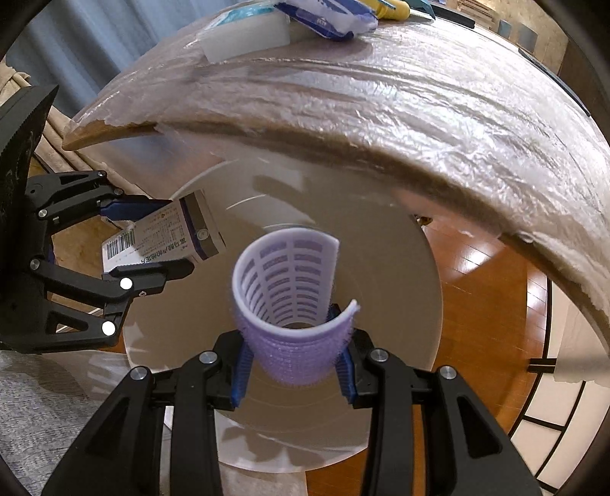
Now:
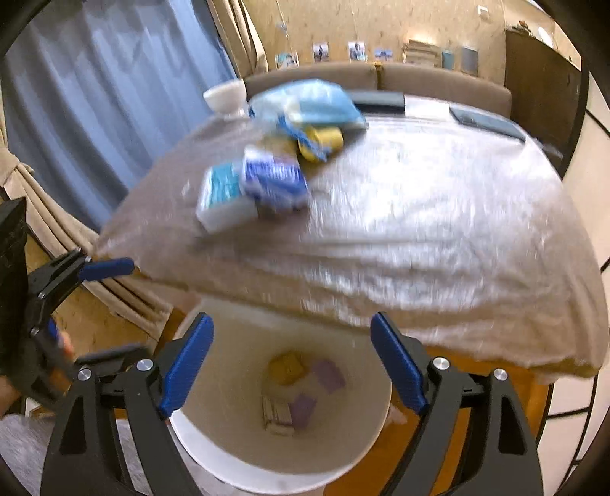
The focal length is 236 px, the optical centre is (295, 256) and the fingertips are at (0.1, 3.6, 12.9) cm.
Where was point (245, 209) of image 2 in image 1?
[273, 30]
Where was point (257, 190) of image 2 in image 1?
[299, 0]
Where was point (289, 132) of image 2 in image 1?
out of view
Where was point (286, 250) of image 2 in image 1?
[329, 69]
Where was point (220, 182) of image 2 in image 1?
[241, 11]
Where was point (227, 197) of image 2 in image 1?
[247, 15]
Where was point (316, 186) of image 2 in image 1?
[375, 32]
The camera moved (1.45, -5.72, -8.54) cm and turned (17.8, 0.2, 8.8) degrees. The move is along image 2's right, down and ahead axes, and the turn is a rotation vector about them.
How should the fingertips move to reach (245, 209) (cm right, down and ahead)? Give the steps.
Same point in image 1: (273, 30)
Lens distortion: too large to triangulate
Depth: about 21.9 cm
Right of the camera: about -4.7 cm
Down from the camera: about -4.5 cm
From the fingertips = (right, down, depth) - fingertips = (-4.7, -4.5, 21.9) - (0.1, 3.6, 12.9) = (-4.8, -8.1, 9.0) cm
Between the fingers? no
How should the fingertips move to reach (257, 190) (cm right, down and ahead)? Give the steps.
Same point in image 1: (299, 0)
Lens distortion: too large to triangulate
Depth: about 19.8 cm
Right of the camera: about -3.3 cm
Down from the camera: about -5.7 cm
From the fingertips = (right, down, depth) - fingertips = (-3.3, -5.7, 19.8) - (0.1, 3.6, 12.9) = (-3.4, -9.3, 6.9) cm
Between the fingers? no
